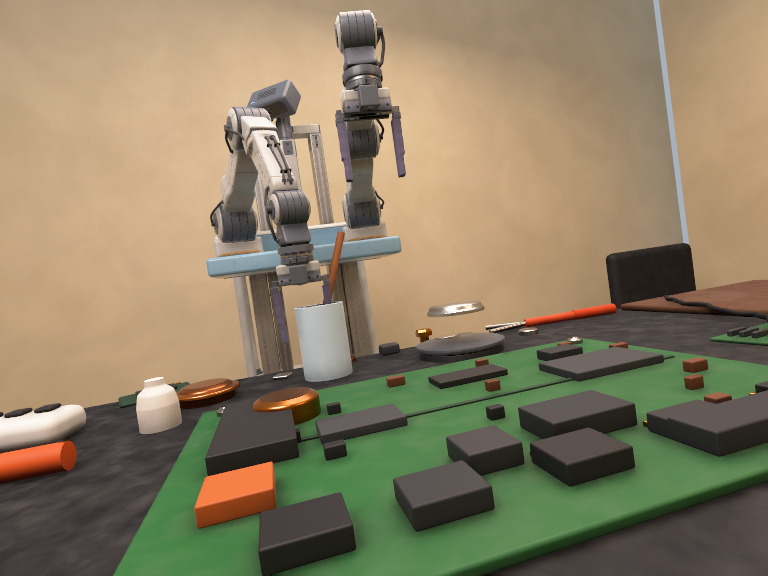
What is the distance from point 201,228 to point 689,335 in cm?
203.4

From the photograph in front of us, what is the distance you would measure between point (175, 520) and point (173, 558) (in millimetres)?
60

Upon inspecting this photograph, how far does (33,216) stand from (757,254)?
3400mm

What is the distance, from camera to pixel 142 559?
0.32m

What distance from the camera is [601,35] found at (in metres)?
2.77

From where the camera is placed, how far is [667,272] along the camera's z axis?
201.9cm

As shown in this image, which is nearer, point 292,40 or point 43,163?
point 43,163

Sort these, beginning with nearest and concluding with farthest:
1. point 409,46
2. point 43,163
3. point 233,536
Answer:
point 233,536
point 43,163
point 409,46

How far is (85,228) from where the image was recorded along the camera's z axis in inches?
81.47

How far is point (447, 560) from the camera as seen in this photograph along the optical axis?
0.879ft

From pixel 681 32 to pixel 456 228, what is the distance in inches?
61.68

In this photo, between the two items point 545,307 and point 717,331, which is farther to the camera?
point 545,307

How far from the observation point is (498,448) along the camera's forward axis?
371 millimetres

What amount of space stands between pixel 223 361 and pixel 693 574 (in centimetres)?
220.0

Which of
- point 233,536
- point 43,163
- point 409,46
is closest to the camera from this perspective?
point 233,536

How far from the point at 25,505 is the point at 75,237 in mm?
1957

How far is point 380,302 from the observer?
2411 millimetres

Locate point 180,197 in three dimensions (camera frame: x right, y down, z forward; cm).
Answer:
(-98.4, -43.8, 217.1)

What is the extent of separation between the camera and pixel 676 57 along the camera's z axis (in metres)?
2.44

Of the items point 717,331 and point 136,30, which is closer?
point 717,331

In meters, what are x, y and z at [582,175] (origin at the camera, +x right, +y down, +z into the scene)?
(1.207, -0.684, 2.730)

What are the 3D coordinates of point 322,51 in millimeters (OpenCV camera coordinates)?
(-321, -1236, 2347)

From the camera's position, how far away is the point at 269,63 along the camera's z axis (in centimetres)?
228.0
